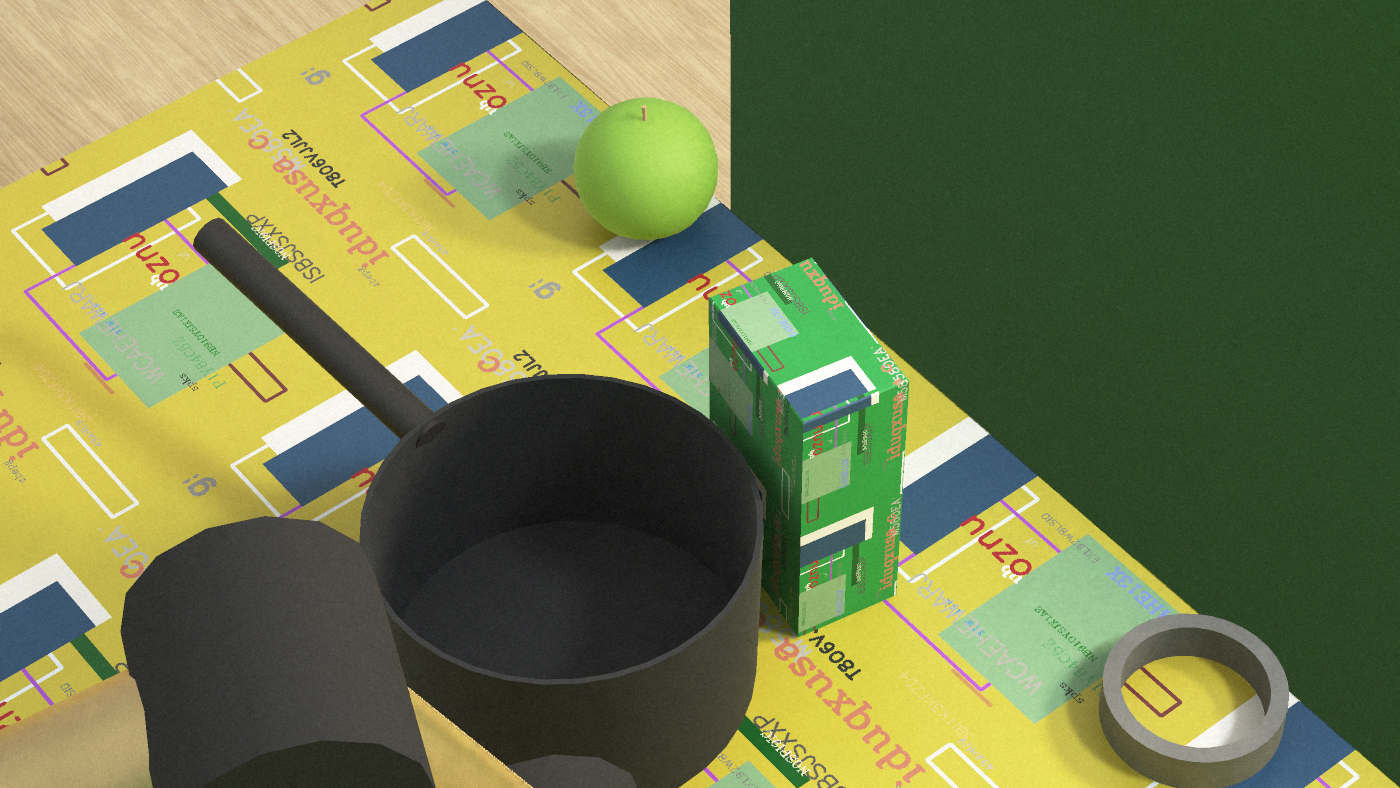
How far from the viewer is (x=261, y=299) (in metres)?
1.641

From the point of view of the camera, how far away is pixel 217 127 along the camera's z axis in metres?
1.920

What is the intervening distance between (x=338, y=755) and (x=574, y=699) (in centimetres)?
35.9

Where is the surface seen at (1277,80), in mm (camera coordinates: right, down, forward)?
(329, -179, 1796)

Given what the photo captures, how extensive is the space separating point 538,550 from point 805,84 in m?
0.640

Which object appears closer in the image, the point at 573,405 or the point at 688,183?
the point at 573,405

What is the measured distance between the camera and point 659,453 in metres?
1.646

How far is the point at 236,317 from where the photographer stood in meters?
1.813

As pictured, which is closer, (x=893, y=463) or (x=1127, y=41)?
(x=893, y=463)

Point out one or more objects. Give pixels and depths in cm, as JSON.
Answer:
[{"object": "box", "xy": [813, 439], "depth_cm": 154.0}]

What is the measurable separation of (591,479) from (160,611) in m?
0.504

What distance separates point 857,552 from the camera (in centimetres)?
162.6

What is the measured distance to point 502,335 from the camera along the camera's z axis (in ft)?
5.910

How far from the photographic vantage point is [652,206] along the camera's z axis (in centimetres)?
180.3

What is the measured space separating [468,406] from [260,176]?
1.112 feet

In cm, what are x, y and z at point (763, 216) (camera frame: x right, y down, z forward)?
(4.8, -13.4, 237.5)

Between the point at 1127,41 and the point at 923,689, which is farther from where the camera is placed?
the point at 1127,41

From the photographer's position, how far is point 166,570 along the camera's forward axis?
1.204 meters
